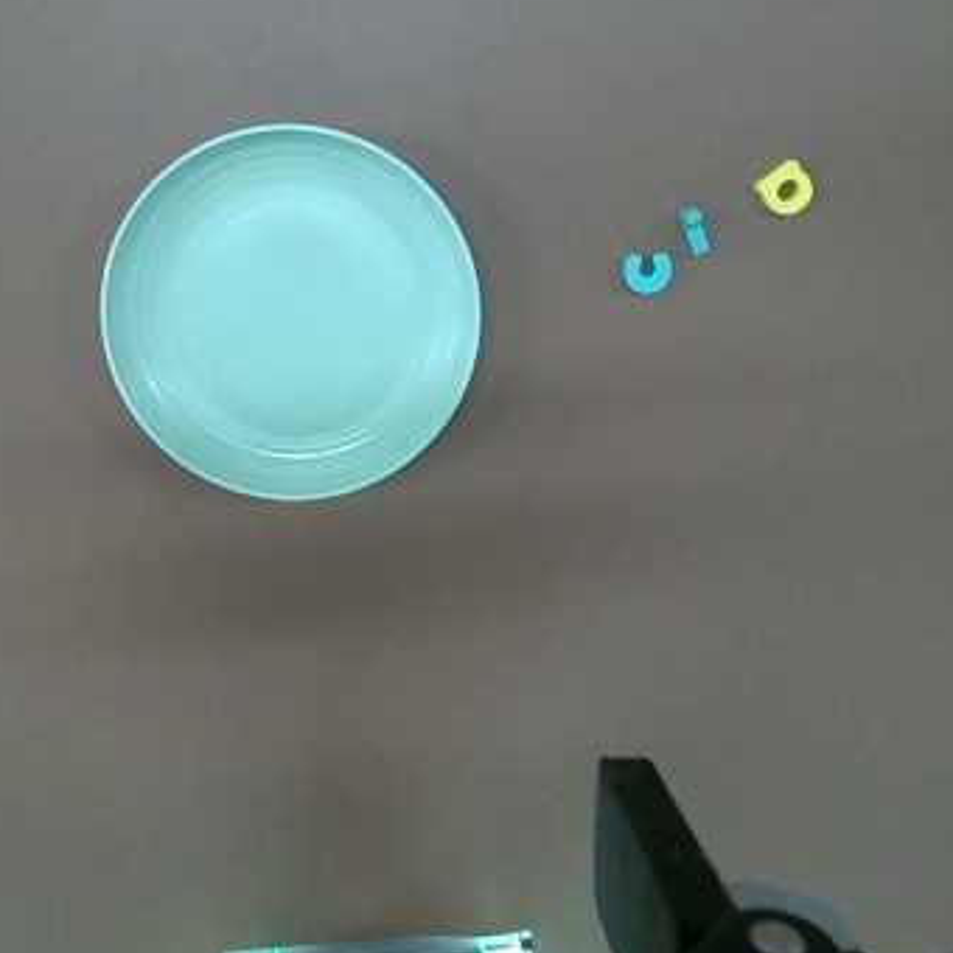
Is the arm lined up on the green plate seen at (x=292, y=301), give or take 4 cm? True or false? False.
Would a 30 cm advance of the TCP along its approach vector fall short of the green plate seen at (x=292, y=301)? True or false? True.
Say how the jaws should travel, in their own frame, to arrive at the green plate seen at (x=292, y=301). Left 2.0 cm, up 6.3 cm and forward 42.6 cm.
